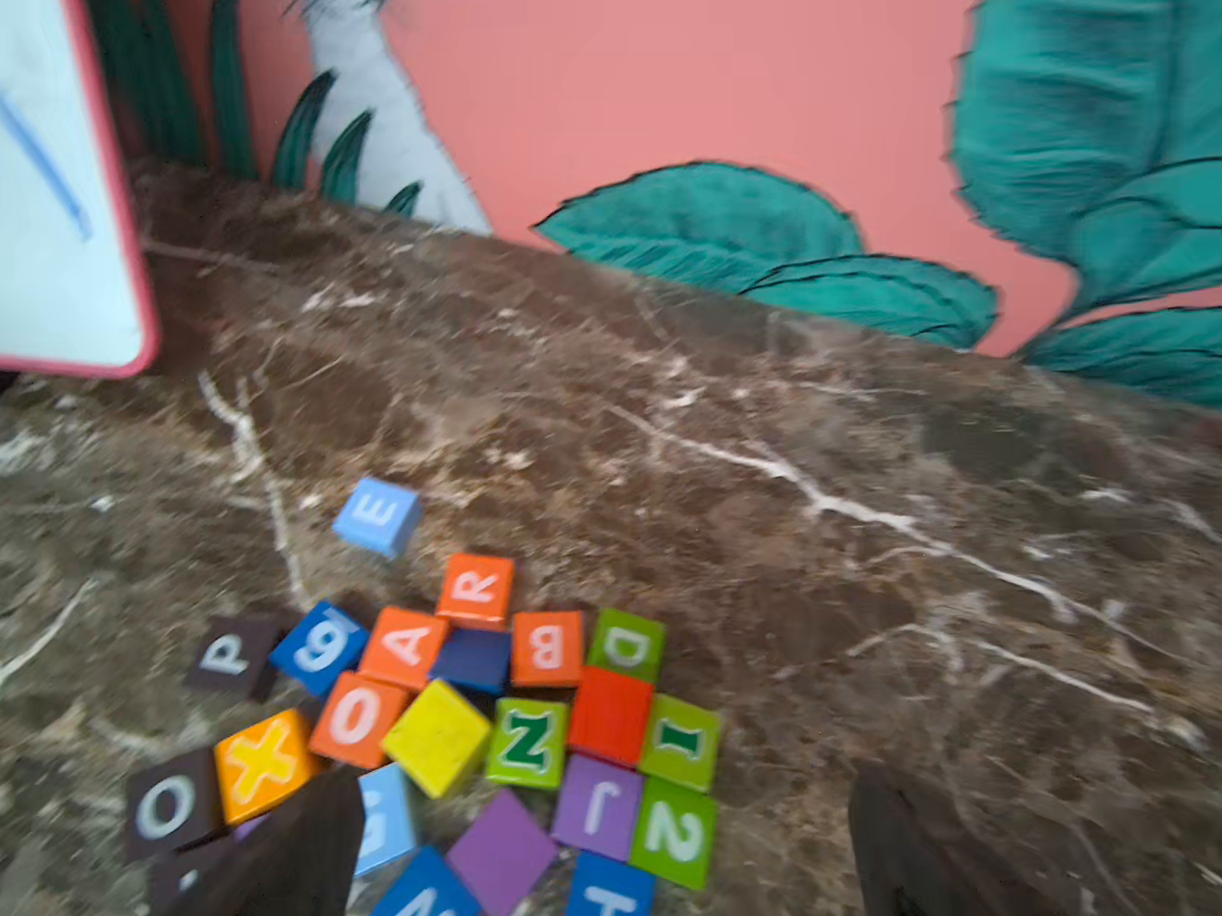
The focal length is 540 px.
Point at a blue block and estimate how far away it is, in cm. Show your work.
Location: (382, 511)
Opposite edges: (348, 501), (412, 533)
Size in pixels = √((412 - 348)² + (533 - 501)²) = 72 px
Physical size ≈ 3.5 cm
Depth = focal length · physical size / size in pixels = 540 · 3.5 / 72 = 26.2 cm
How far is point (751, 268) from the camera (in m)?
0.397
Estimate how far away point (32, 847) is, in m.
0.205
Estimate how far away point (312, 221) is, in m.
0.389
